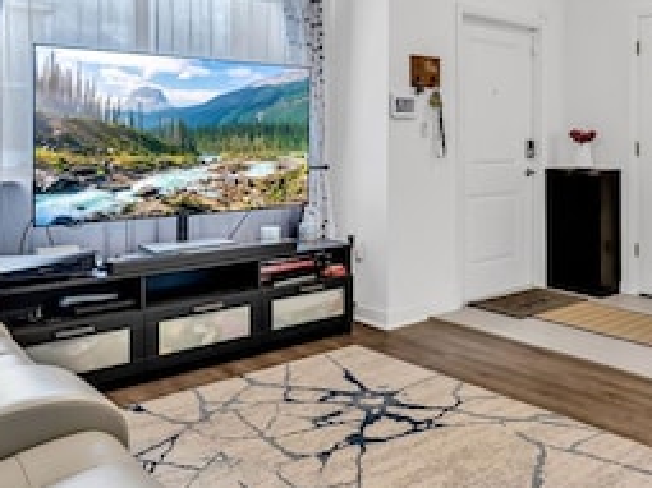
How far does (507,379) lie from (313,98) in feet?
6.47

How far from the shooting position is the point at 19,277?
125 inches

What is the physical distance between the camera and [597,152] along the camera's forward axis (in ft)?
16.0

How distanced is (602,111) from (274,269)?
2.69 m

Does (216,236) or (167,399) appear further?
(216,236)

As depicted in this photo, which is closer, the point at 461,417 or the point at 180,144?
the point at 461,417

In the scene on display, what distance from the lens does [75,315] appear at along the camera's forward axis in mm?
3326

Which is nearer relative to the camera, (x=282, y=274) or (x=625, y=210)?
(x=282, y=274)

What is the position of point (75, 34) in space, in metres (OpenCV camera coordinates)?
(-1.23, -1.07, 3.55)

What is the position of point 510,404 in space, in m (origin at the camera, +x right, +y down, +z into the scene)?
(0.79, 0.66, 2.98)

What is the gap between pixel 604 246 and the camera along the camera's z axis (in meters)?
4.71

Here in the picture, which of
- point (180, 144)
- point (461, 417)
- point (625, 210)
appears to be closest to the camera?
point (461, 417)

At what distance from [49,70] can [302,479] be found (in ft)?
6.84

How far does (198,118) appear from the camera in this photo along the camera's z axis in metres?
3.61

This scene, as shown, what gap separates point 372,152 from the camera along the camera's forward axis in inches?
165

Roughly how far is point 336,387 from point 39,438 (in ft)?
5.75

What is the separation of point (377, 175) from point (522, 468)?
2.13 metres

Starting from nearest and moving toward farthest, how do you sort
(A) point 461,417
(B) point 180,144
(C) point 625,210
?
(A) point 461,417
(B) point 180,144
(C) point 625,210

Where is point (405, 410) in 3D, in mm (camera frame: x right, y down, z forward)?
(351, 667, 2987)

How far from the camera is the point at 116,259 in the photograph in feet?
11.5

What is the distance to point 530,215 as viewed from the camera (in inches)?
196

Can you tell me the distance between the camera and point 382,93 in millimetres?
4065

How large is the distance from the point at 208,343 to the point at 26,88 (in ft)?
4.95
